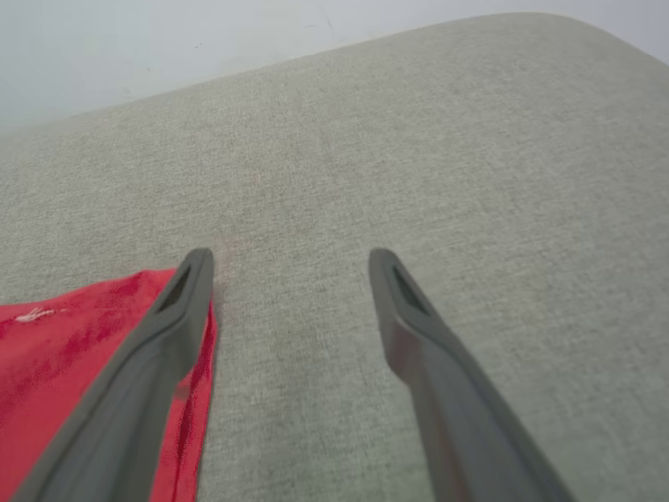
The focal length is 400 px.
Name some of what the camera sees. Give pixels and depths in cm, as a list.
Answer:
- pale wall [95,33]: 42.0 cm

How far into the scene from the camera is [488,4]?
0.508 meters

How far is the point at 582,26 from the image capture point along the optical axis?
33.1 centimetres

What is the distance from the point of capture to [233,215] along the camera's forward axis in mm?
201

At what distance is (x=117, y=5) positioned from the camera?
0.407 m

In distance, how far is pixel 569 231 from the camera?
0.180 metres

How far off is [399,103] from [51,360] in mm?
236

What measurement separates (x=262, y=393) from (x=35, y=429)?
8.6 cm

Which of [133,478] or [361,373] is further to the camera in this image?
[361,373]

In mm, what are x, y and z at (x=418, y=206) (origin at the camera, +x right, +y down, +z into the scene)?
(40, -22, 195)

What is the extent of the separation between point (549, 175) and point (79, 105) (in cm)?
53.4

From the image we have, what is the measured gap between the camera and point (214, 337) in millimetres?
154

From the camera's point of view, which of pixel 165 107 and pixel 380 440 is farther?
pixel 165 107

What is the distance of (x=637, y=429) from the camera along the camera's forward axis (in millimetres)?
132

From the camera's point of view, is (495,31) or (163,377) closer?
(163,377)

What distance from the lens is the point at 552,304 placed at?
159 millimetres

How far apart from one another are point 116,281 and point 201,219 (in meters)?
0.054

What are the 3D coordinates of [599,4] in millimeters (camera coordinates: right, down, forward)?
(352, -328, 540)
